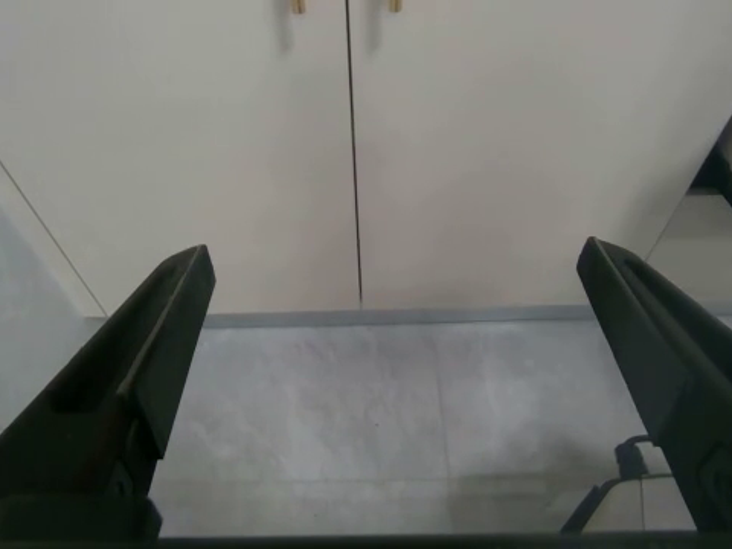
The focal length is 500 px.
The cabinet doors at (x=487, y=153) is at a depth of 53.2 centimeters.
The 3D distance between the grey floor at (x=378, y=412) and the cabinet doors at (x=487, y=153) comes to 41.6 centimeters.
In camera coordinates, the grey floor at (x=378, y=412) has a depth of 74.7 centimeters.
The spot at pixel (x=23, y=366) appears at a camera distance of 62.7 centimeters.
The distance from the spot at pixel (x=415, y=134) to the spot at pixel (x=247, y=252) is 26.7 centimeters.
